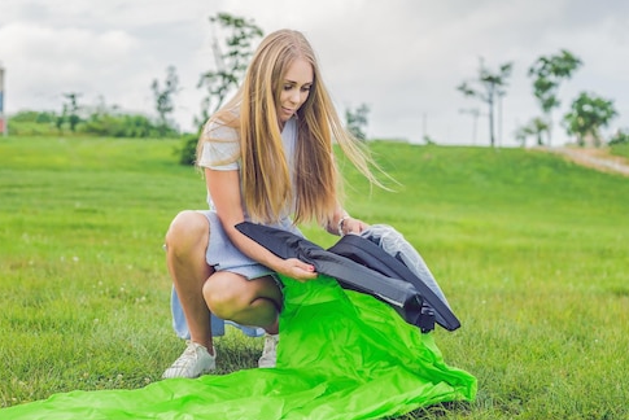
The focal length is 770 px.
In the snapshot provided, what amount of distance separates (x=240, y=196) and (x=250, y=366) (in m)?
0.83

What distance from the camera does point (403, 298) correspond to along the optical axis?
2746 millimetres

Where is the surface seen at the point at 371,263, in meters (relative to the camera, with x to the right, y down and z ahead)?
(0.22, 0.21, 3.03)

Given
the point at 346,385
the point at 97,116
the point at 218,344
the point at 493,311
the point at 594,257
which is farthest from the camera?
the point at 97,116

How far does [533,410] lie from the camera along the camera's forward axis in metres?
2.89

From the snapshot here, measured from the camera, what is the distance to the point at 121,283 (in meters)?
5.45

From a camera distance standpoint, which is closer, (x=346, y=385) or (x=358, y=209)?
(x=346, y=385)

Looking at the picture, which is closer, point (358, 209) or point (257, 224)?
point (257, 224)

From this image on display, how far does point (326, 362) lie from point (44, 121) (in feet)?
155

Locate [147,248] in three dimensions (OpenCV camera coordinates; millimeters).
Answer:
(-1718, 393, 7851)

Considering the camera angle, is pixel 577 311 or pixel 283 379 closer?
pixel 283 379

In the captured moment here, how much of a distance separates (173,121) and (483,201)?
24.3m

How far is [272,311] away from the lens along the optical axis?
3438 mm

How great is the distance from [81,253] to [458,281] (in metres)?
3.39

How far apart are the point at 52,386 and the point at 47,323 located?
1063 mm

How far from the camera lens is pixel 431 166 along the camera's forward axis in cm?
2979

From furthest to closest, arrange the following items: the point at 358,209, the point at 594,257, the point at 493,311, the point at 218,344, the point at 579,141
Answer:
the point at 579,141, the point at 358,209, the point at 594,257, the point at 493,311, the point at 218,344

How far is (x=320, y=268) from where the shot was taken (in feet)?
9.84

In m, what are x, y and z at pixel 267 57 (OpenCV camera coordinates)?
(-0.20, -0.65, 3.27)

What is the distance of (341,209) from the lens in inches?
146

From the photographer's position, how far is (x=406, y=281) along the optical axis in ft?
9.58

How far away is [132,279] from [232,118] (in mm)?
2695

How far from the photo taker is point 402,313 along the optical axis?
2.83 meters
